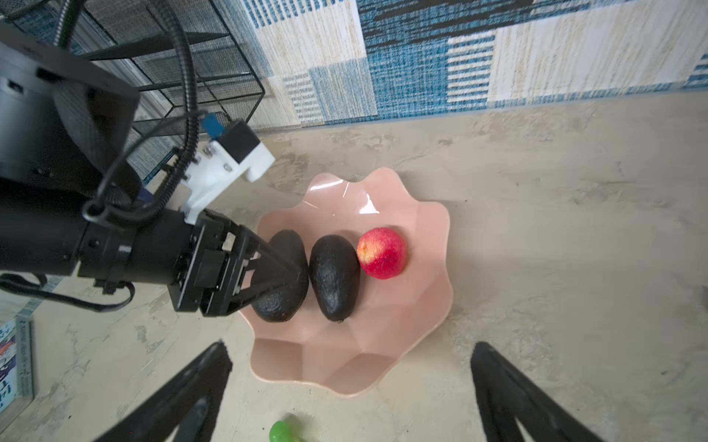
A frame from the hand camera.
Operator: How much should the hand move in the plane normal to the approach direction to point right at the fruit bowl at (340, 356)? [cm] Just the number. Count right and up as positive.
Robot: -1.1, -13.7
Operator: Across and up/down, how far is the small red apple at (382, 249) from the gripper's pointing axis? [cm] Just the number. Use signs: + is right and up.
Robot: +3.5, -7.0
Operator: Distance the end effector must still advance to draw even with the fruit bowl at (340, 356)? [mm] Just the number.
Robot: 102
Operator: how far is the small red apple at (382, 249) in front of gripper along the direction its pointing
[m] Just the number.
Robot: 0.181
